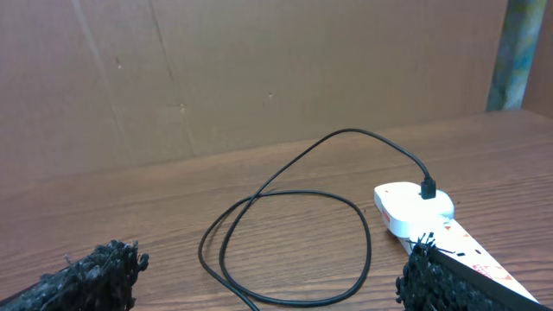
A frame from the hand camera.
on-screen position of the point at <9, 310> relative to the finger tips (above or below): below
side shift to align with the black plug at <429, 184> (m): right by 0.166
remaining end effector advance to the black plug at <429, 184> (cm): 18.9
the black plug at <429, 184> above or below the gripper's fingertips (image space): above
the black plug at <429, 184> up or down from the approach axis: down
